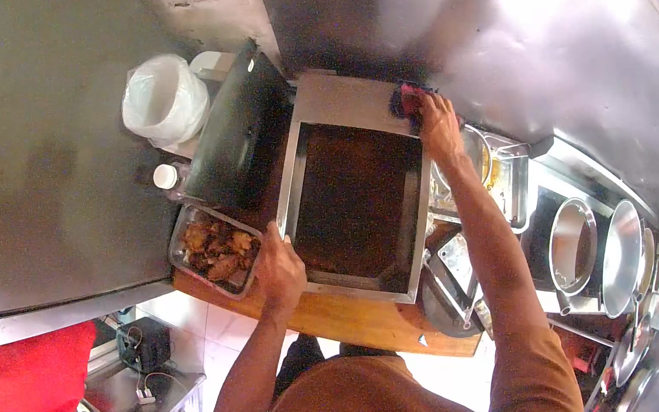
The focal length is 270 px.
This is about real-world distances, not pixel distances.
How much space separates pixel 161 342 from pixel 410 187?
1.543 metres

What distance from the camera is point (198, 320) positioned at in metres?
1.324

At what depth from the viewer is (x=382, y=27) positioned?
0.513m

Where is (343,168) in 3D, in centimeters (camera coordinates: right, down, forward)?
(3.5, -9.2, 65.2)

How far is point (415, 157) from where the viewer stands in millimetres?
640

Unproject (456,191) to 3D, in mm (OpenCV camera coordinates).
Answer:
(210, -24, 400)

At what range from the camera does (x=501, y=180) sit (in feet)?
2.075

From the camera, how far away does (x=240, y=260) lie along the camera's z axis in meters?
0.624

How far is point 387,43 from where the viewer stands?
1.692 feet

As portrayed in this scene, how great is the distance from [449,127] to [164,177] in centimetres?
49.7

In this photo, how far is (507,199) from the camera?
2.046 ft

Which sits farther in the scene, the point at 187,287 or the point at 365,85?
the point at 187,287

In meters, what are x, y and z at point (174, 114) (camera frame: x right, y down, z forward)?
(-0.241, -0.146, 0.346)

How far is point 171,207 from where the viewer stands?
58.3 cm

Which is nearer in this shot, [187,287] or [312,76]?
[312,76]

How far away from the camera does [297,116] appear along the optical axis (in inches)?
19.97

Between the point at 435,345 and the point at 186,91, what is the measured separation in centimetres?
81.2

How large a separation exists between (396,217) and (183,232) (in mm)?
557

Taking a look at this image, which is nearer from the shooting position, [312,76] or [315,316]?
[312,76]

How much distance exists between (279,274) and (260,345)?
0.414 ft

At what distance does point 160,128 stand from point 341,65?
0.379 meters
